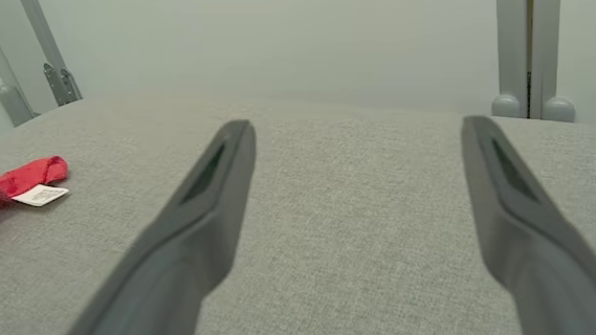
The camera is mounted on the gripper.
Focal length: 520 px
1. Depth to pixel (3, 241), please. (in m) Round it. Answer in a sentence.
Pixel (3, 241) sits 0.41 meters from the camera.
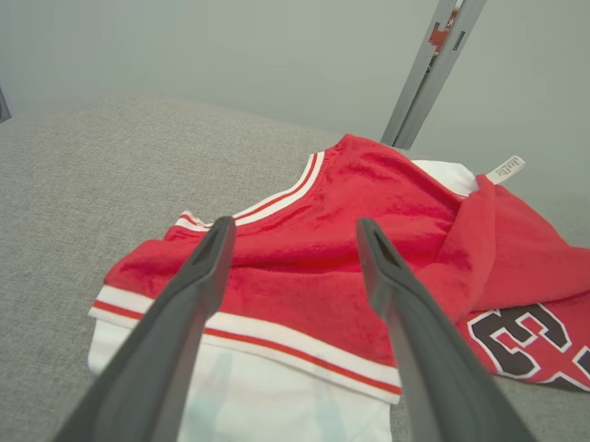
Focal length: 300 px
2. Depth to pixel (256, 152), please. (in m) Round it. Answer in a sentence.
Pixel (256, 152) sits 0.31 meters from the camera.
